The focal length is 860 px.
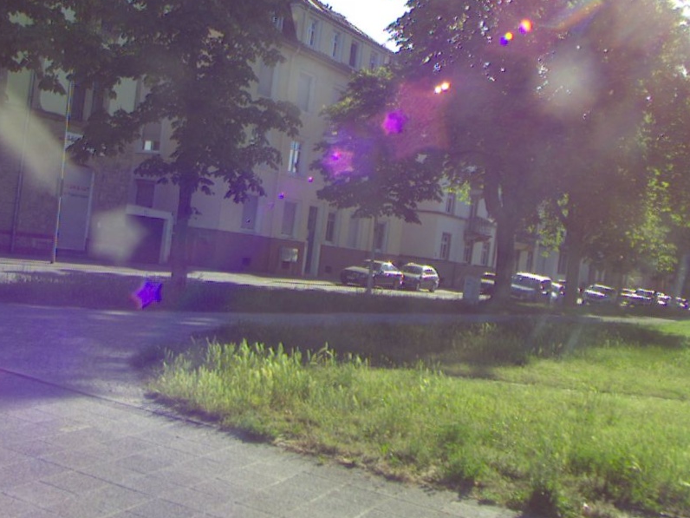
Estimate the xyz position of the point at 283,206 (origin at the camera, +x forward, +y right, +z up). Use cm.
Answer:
(4486, -331, 264)

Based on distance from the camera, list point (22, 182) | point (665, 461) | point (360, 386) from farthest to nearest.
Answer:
point (22, 182), point (360, 386), point (665, 461)

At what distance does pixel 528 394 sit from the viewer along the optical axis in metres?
10.4

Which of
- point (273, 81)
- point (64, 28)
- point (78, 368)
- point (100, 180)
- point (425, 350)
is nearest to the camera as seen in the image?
point (78, 368)

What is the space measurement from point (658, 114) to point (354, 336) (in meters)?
20.7

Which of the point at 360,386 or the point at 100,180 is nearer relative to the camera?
the point at 360,386

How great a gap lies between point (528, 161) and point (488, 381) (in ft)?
62.6

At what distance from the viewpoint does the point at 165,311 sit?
569 inches

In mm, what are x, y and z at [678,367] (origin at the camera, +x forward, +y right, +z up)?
(16031, 5706, -1815)

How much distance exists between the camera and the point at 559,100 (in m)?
30.4

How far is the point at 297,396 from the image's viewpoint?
763 cm

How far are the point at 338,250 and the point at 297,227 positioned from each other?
4.60m

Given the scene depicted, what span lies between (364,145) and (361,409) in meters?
17.4

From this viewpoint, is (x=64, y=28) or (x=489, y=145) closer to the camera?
(x=64, y=28)

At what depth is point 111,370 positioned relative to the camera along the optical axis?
8.18 metres

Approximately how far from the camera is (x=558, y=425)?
27.2ft

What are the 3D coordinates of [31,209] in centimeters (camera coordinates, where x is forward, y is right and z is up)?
(2988, -1144, 175)

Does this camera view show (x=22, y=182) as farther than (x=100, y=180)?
No

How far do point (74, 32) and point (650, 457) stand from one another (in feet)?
30.1

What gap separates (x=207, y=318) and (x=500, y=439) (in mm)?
7801

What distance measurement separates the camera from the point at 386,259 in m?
55.9

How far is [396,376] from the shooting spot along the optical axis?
10.1 m

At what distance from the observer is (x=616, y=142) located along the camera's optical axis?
30098 mm
